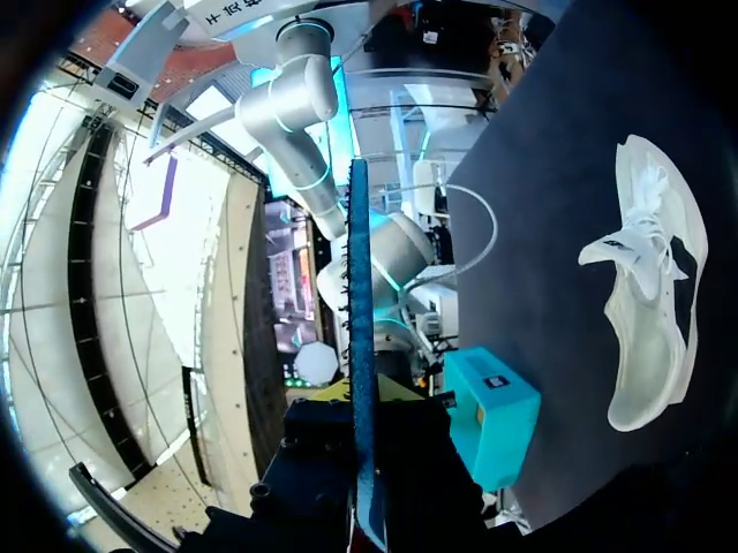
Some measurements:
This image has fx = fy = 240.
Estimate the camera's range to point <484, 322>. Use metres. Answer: 0.72
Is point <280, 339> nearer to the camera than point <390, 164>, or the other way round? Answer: point <390, 164>
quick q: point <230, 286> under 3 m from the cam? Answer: No
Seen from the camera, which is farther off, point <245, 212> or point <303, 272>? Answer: point <303, 272>
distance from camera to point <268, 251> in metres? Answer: 6.64
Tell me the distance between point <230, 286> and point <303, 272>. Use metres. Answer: 2.19
